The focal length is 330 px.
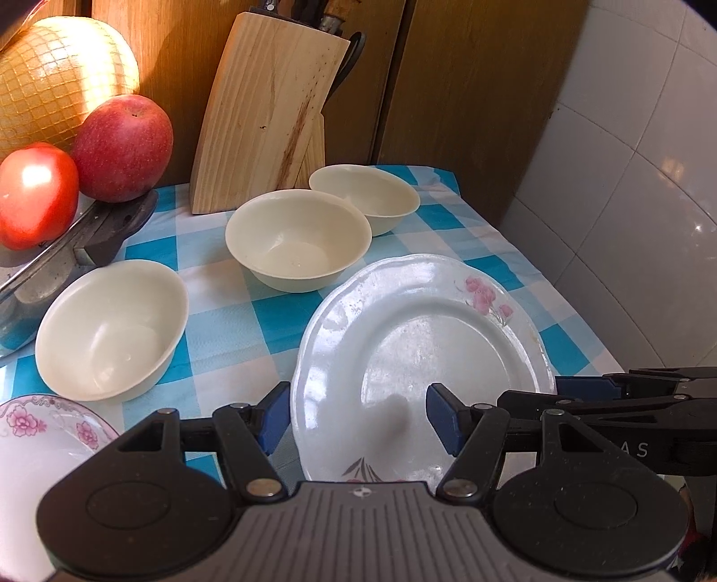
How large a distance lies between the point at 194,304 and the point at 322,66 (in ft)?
0.81

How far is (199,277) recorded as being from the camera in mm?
258

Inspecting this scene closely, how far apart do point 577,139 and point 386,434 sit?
64.0 cm

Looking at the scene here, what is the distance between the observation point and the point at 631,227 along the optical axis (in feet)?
1.40

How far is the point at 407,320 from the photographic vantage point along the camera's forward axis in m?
0.17

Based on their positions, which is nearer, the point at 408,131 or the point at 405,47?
the point at 405,47

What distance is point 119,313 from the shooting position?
0.638ft

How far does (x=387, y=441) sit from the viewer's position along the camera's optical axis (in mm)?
142

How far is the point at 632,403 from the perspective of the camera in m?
0.11

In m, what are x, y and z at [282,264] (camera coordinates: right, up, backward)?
(-0.067, 0.039, -0.276)

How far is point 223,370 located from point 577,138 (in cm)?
67.5

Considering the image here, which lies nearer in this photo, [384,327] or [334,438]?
[334,438]

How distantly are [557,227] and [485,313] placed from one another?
0.54 meters

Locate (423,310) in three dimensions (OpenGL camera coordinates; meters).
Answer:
(0.033, 0.001, -0.176)

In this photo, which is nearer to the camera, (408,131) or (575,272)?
(408,131)

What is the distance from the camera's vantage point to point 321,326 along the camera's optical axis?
0.505 ft

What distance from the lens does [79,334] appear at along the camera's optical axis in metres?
0.17

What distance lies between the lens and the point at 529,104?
46.4 cm

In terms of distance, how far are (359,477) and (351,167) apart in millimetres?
324

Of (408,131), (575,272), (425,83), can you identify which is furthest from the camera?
(575,272)

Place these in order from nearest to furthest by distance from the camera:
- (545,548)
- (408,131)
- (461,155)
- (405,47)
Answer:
(545,548) → (405,47) → (408,131) → (461,155)

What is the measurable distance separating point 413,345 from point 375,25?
15.15 inches

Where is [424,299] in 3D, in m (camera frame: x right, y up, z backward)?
(0.033, 0.006, -0.175)
